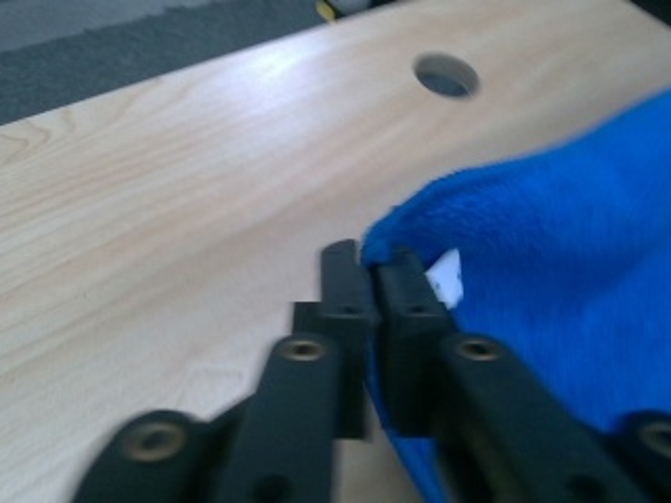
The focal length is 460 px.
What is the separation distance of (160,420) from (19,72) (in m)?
1.275

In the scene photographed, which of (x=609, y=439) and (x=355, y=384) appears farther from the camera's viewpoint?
(x=355, y=384)

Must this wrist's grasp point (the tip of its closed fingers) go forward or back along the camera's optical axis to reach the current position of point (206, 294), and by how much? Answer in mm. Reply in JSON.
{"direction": "forward", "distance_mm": 96}

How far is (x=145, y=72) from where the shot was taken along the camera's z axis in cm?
108.5

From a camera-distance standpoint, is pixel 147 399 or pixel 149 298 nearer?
pixel 147 399

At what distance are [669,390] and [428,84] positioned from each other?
0.746 ft

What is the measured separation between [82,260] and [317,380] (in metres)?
0.183

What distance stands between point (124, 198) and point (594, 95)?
1.110 ft

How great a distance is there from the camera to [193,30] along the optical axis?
1203 millimetres

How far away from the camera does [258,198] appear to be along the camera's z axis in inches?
9.57

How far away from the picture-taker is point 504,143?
0.991 feet

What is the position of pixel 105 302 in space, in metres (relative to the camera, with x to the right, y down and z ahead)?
(-0.103, 0.023, 0.198)

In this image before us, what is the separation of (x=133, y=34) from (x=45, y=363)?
1.217 meters

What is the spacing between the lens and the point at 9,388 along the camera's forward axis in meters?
0.173

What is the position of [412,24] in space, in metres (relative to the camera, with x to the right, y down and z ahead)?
(0.060, -0.178, 0.357)

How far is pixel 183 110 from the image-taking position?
26.7 centimetres

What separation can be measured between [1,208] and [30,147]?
0.133ft

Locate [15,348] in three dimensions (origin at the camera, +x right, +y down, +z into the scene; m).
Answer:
(-0.133, 0.041, 0.181)

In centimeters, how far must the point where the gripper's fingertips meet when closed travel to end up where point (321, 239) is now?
12.5

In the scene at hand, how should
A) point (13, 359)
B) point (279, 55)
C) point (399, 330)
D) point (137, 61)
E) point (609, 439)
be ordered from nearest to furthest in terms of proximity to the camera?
point (609, 439), point (399, 330), point (13, 359), point (279, 55), point (137, 61)

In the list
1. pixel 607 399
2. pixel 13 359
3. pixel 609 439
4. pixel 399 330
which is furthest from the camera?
pixel 607 399

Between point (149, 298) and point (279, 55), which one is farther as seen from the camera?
point (279, 55)

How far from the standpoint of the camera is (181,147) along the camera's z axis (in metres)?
0.252

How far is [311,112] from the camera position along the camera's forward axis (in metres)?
0.285

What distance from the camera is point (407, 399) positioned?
0.266ft

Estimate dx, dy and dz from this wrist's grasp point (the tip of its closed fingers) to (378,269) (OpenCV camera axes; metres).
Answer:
(0.004, -0.003, -0.013)

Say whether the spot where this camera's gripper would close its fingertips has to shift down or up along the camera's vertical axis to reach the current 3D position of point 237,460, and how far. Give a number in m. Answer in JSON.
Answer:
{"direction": "down", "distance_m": 0.017}
